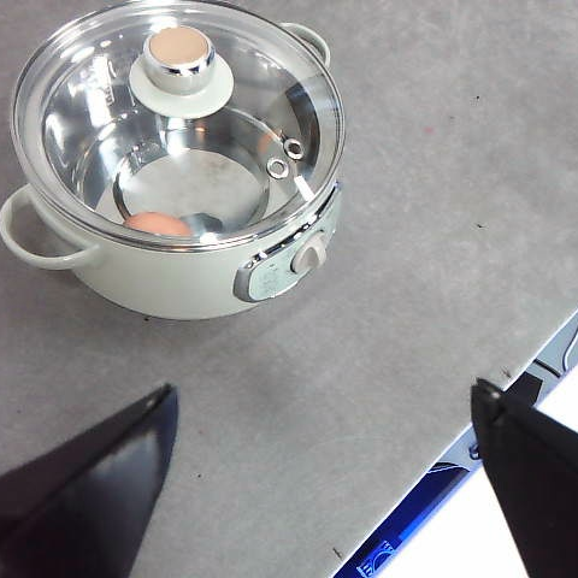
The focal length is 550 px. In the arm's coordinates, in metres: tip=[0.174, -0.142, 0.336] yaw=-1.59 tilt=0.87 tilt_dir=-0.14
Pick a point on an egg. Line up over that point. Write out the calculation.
Egg: at (159, 223)
Spot straight below the gripper: (269, 534)
Gap right in the image ~ -0.097 m
Gap up in the image ~ 0.208 m
Image right, in the arm's axes = (cos(yaw), sin(yaw)) = (cos(-1.59), sin(-1.59)) = (-0.019, -1.000)
Image up, in the arm's axes = (-sin(yaw), cos(yaw)) = (1.000, -0.019)
Move = gap right * image right + gap up * image up = -0.097 * (-0.019, -1.000) + 0.208 * (1.000, -0.019) = (0.210, 0.093) m
Target = tip + move = (0.174, -0.142) + (0.210, 0.093) = (0.384, -0.049) m
Length of the move = sqrt(0.210**2 + 0.093**2) = 0.230 m
Lined up before moving (within 0.02 m)? 0.230 >= 0.02, so no
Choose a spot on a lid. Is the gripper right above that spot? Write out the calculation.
Lid: at (199, 90)
Spot straight below the gripper: (269, 534)
Gap right in the image ~ -0.065 m
Gap up in the image ~ 0.254 m
Image right, in the arm's axes = (cos(yaw), sin(yaw)) = (cos(-1.59), sin(-1.59)) = (-0.019, -1.000)
Image up, in the arm's axes = (-sin(yaw), cos(yaw)) = (1.000, -0.019)
Move = gap right * image right + gap up * image up = -0.065 * (-0.019, -1.000) + 0.254 * (1.000, -0.019) = (0.255, 0.060) m
Target = tip + move = (0.174, -0.142) + (0.255, 0.060) = (0.429, -0.082) m
Length of the move = sqrt(0.255**2 + 0.060**2) = 0.262 m
Lined up (within 0.02 m)? 0.262 >= 0.02, so no
